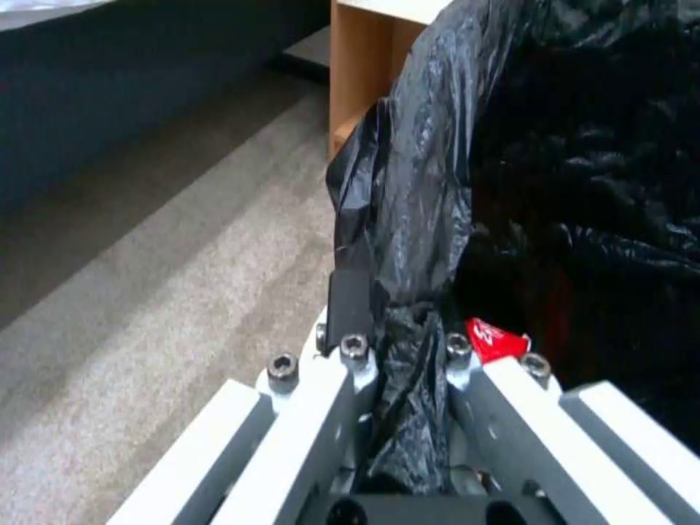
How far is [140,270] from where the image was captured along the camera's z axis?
62.5cm

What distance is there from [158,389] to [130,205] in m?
0.372

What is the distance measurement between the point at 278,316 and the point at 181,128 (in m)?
0.577

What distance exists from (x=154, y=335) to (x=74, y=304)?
0.154 m

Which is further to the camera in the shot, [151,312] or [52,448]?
[151,312]

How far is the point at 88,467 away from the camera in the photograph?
42.9 centimetres

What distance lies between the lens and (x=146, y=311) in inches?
22.50

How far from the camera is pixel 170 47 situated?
1.714 feet

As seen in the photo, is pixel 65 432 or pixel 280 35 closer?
pixel 65 432

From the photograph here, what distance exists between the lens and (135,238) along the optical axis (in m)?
0.672

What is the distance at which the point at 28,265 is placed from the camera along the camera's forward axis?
619 millimetres

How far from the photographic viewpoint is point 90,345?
53.0 centimetres

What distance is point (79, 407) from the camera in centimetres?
47.2

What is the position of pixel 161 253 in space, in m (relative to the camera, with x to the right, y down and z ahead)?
(-0.344, -0.011, 0.652)

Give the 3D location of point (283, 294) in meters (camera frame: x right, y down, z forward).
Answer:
(-0.111, 0.042, 0.606)

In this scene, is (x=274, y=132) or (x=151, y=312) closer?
(x=151, y=312)

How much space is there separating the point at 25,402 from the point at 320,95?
86.7cm
